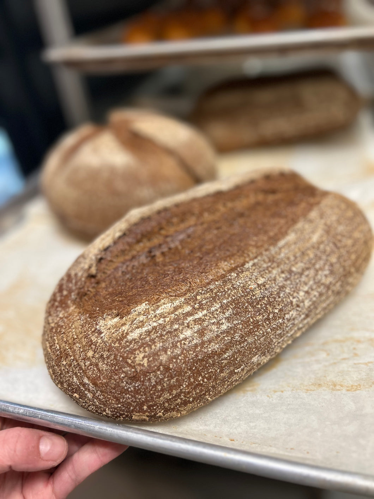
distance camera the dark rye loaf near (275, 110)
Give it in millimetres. 870mm
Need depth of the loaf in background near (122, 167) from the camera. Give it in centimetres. 69.3cm
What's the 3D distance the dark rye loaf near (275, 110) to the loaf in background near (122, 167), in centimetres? 28.3cm
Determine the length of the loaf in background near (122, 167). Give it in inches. 7.7in
